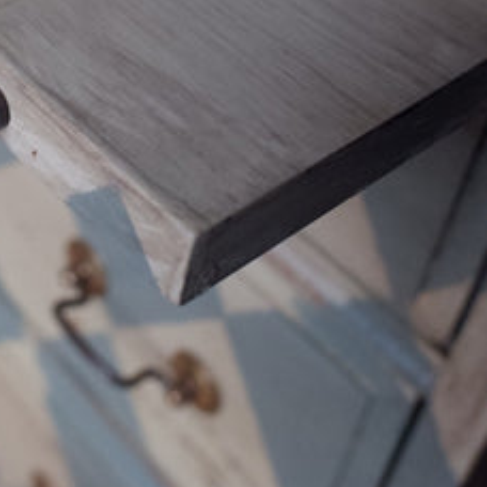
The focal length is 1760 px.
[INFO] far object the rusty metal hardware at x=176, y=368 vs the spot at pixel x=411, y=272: The rusty metal hardware at x=176, y=368
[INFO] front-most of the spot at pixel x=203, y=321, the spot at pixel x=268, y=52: The spot at pixel x=268, y=52
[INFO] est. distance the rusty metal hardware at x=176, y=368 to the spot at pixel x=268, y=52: 28.1 centimeters
